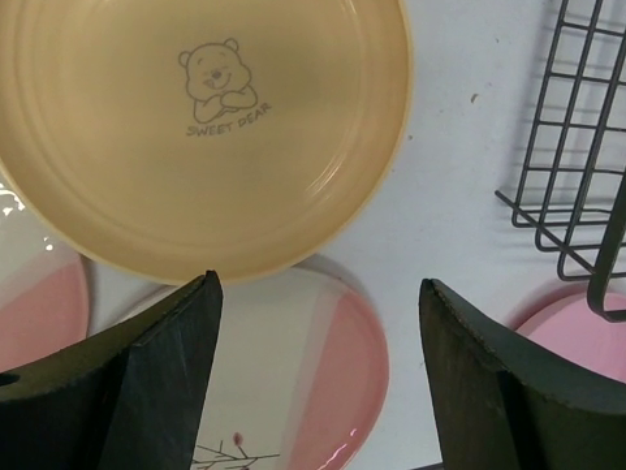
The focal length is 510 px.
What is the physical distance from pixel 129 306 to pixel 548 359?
246 mm

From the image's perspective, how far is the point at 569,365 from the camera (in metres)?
0.084

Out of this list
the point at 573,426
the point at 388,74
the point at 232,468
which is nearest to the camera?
the point at 573,426

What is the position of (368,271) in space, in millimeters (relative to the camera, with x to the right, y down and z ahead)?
(37, 24, 338)

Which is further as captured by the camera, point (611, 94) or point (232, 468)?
point (232, 468)

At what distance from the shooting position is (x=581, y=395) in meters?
0.065

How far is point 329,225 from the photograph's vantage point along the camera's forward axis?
0.285 metres

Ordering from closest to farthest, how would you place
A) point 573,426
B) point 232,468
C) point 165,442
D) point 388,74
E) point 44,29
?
1. point 573,426
2. point 165,442
3. point 44,29
4. point 388,74
5. point 232,468

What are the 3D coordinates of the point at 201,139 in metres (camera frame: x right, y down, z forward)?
(-0.057, -0.049, 0.265)

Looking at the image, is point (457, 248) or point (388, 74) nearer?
point (388, 74)

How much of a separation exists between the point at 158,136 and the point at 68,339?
11.9 centimetres

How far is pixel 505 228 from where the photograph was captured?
369 mm

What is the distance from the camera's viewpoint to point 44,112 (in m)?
0.234

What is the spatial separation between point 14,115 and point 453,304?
7.88 inches

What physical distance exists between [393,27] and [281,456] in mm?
297

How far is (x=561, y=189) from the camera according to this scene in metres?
0.372

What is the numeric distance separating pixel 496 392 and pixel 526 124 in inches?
12.02

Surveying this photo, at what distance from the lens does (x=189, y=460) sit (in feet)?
0.412

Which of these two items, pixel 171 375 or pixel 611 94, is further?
pixel 611 94

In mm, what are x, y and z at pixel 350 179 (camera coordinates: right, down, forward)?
(22, -32, 287)

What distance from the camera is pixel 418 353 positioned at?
385 mm

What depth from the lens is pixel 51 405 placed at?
66mm

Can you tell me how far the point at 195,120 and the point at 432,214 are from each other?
16.7 centimetres
